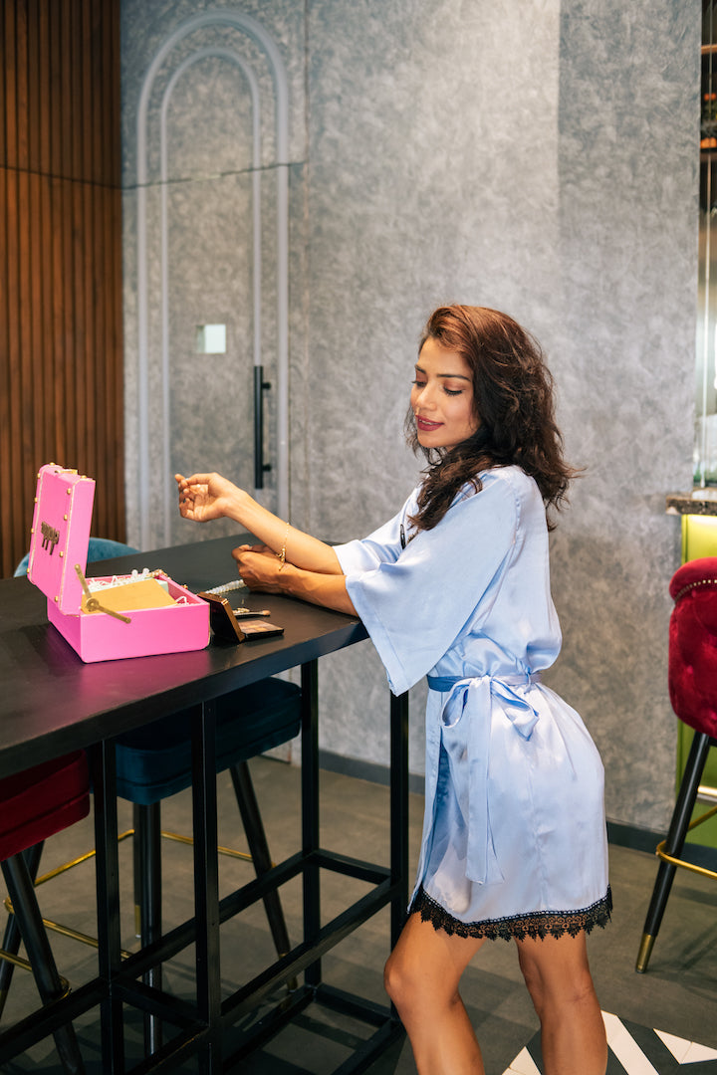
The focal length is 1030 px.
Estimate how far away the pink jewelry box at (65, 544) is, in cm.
161.0
